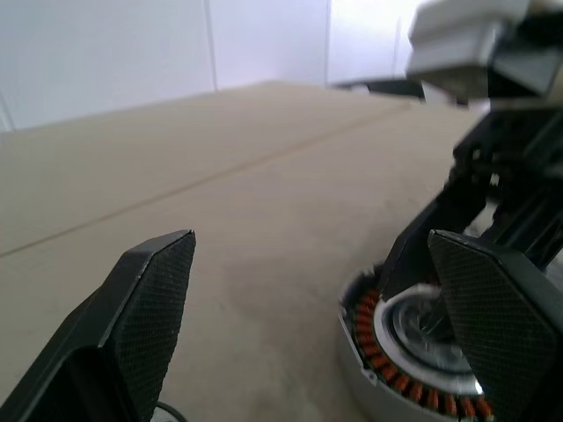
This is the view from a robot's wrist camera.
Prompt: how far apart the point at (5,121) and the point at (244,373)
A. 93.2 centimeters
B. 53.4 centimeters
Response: B.

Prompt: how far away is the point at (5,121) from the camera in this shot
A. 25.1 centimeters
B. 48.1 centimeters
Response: B.

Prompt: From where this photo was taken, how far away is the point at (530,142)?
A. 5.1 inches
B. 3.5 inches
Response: A.

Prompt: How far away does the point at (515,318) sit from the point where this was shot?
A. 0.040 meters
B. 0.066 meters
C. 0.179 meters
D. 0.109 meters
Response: B.

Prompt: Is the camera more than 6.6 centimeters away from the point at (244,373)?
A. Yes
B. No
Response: A.

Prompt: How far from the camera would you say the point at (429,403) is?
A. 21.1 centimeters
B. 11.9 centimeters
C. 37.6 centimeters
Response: B.

